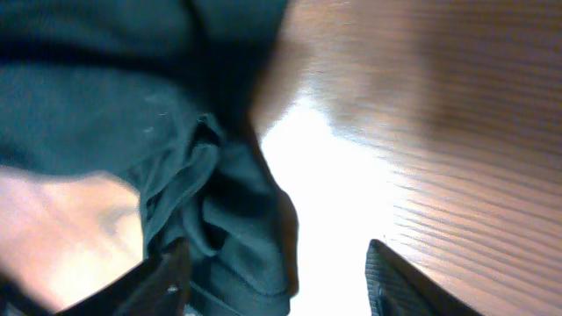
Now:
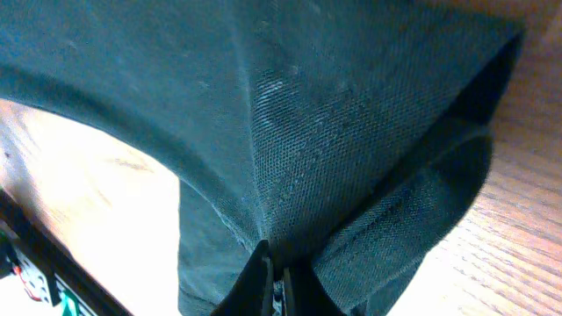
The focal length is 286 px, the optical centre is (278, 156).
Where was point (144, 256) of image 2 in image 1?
[103, 263]
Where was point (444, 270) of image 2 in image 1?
[338, 219]
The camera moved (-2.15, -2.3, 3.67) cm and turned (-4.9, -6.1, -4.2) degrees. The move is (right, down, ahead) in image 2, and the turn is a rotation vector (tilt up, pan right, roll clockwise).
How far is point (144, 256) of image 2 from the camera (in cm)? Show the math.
Same point in image 1: (103, 263)
Lens distortion: small
With the camera's turn undone = (103, 263) rotated by (4.9, 6.1, 4.2) degrees = (140, 220)
Parallax in y = 220 - 256 = -36 px
Pixels from centre = 220 - 156 = 64 px
Depth = (focal length * move down - pixels from centre * move ahead) / parallax = (286 * (-2.3) - 64 * 3.67) / (-36) = (-657.8 - 234.88) / (-36) = -892.68 / (-36) = 24.8 cm
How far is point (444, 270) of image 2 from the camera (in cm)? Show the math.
Same point in image 1: (338, 219)
Lens distortion: small
With the camera's turn undone = (338, 219) rotated by (4.9, 6.1, 4.2) degrees = (365, 201)
Parallax in x = 365 - 444 = -79 px
Pixels from centre = 365 - 278 = 87 px
Depth = (focal length * move right - pixels from centre * move ahead) / parallax = (286 * (-2.15) - 87 * 3.67) / (-79) = (-614.9 - 319.29) / (-79) = -934.19 / (-79) = 11.8 cm
